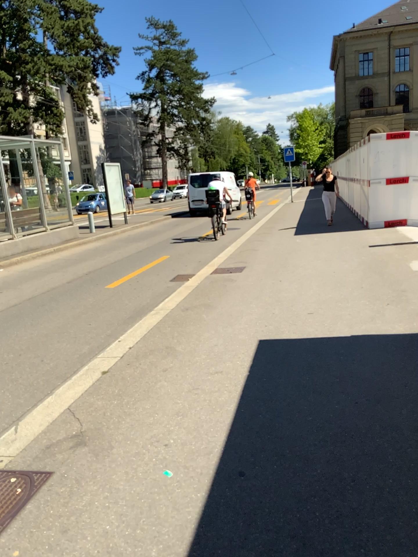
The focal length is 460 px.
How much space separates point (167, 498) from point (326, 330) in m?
2.49

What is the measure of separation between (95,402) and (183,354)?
943 millimetres

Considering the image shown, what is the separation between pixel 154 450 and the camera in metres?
2.54

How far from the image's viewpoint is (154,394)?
10.6 feet

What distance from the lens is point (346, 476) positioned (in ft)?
7.13

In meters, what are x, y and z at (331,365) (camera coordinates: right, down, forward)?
(0.90, 0.66, 3.41)

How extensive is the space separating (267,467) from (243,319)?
8.18 feet

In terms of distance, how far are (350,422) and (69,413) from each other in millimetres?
1795

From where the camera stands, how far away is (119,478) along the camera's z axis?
2.31 metres

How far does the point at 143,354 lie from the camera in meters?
3.98

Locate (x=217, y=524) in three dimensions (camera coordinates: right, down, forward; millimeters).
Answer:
(33, 1046, 1943)

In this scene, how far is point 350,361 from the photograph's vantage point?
136 inches

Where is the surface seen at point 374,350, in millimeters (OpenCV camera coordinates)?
(1305, 582, 3646)

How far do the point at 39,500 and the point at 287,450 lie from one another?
125 centimetres

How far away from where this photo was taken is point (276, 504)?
203 cm

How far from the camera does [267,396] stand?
3025 mm

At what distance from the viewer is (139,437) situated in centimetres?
268
